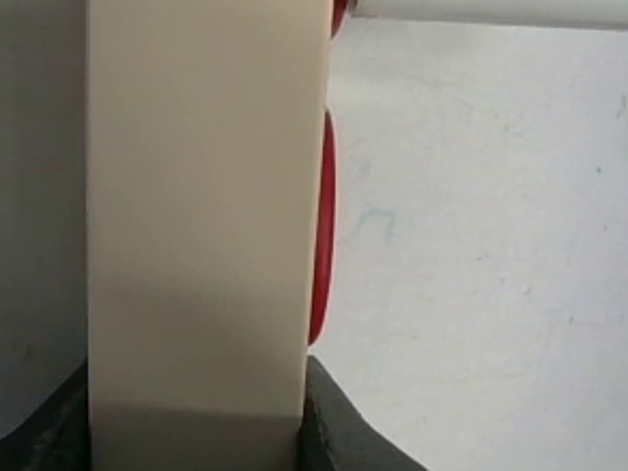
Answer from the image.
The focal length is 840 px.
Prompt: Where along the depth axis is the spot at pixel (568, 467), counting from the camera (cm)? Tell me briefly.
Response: Maybe 29.5 centimeters.

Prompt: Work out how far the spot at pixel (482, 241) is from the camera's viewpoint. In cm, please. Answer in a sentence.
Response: Its depth is about 21.8 centimeters.

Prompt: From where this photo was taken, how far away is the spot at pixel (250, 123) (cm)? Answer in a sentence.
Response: I'd say 9.6 centimeters.

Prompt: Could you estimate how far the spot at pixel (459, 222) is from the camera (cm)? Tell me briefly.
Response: Close to 20.9 centimeters.

